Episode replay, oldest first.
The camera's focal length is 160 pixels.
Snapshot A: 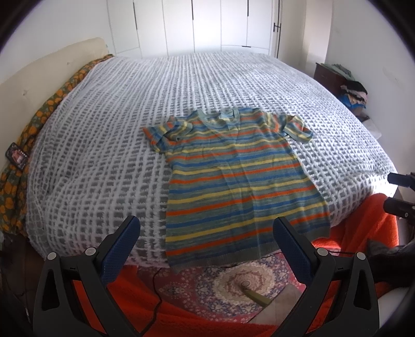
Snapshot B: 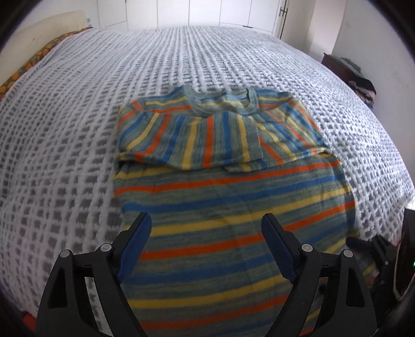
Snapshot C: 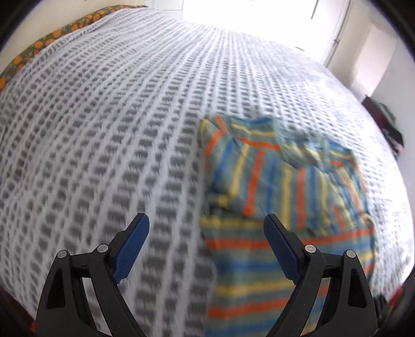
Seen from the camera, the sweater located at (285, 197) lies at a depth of 20.4 cm.
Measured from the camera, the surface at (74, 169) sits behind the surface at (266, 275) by 3.6 cm.
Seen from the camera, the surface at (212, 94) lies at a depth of 31.8 cm.
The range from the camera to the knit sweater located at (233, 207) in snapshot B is 17.9 cm.
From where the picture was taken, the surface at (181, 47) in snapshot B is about 53.0 cm away.
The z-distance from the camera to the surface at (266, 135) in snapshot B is 24.6 cm.
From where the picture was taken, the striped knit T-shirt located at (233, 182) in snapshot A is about 34.9 cm away.
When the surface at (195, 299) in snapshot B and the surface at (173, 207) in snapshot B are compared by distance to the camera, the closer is the surface at (195, 299) in snapshot B.
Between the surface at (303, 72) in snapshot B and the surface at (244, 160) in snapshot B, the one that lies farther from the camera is the surface at (303, 72) in snapshot B.
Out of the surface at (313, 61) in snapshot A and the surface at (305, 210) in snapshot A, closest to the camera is the surface at (305, 210) in snapshot A.
